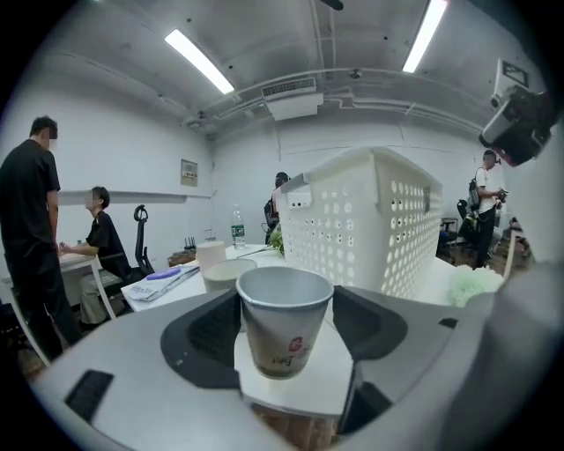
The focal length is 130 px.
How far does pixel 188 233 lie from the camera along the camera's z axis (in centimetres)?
242.5

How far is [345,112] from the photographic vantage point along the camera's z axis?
6.944 ft

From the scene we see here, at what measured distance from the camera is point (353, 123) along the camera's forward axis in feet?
6.954

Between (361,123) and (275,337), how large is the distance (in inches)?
129.54

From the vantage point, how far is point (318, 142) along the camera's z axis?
92.80 inches

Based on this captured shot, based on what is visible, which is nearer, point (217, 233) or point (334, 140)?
point (334, 140)

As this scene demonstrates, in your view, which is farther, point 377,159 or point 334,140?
point 334,140

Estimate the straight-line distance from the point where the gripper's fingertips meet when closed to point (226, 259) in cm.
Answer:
33.7

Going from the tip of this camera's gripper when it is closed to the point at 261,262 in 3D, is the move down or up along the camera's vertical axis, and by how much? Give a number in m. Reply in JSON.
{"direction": "down", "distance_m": 0.078}

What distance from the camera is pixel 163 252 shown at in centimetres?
188.2

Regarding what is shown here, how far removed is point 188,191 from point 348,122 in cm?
356.7

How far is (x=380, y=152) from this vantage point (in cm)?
8.4

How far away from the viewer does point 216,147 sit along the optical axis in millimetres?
2919

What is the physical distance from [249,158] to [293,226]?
3016 mm

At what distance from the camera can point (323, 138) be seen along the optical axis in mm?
2320

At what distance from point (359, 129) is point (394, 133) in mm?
744

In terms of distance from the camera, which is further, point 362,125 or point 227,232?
point 227,232

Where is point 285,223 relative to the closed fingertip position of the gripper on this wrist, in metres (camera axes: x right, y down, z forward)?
(-0.008, -0.057, 0.177)

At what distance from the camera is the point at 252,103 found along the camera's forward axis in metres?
2.016

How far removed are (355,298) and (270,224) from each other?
2.118 meters

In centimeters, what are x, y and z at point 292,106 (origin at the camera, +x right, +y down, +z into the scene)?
(12.1, -213.5, 191.7)

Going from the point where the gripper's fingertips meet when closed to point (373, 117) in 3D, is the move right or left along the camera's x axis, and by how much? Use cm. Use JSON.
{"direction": "right", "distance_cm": 178.4}

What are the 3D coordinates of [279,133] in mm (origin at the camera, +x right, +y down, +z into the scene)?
(-119, -1970, 2530)

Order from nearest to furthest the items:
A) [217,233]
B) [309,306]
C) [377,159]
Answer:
[309,306], [377,159], [217,233]

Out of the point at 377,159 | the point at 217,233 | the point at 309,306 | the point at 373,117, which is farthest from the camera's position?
the point at 217,233

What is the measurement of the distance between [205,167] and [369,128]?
12.162 ft

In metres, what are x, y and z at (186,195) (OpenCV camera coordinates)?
(-2.030, -0.619, 2.342)
